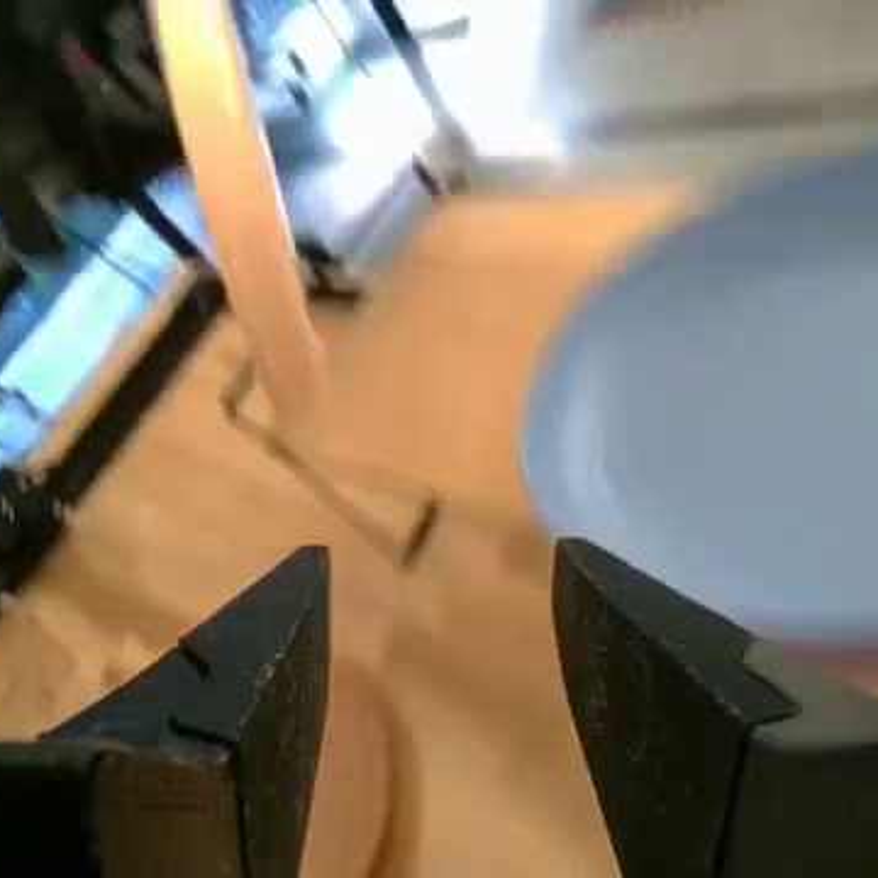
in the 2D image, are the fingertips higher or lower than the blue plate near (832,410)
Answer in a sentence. The fingertips are lower in the 2D image.
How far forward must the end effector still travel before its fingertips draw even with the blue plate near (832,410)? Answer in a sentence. In the gripper's forward direction, the gap from the tips to the blue plate near (832,410) measures 13.9 centimetres.
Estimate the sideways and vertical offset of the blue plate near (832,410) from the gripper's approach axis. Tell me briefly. You'd move 13.4 centimetres to the right and 2.3 centimetres down.
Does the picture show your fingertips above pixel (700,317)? No.
